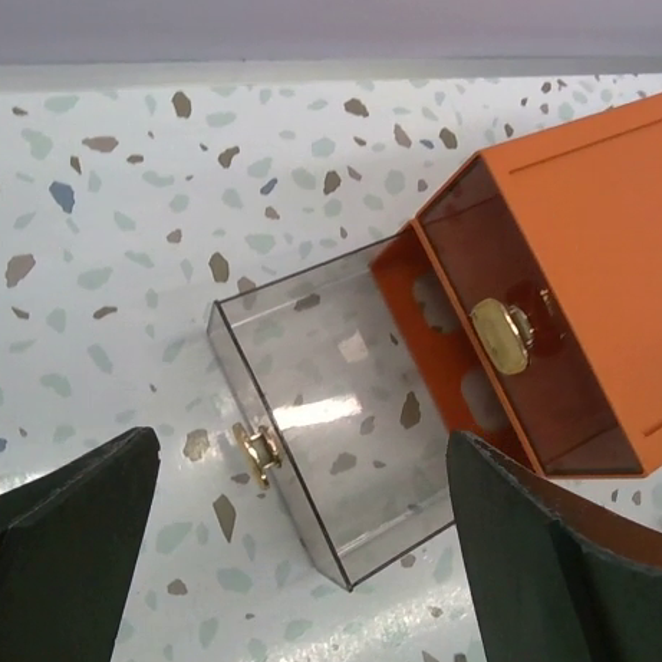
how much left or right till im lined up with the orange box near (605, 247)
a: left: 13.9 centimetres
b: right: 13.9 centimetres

b

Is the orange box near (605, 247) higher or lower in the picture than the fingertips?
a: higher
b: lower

a

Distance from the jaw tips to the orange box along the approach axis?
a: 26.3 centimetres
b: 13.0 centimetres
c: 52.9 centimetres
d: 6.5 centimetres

b

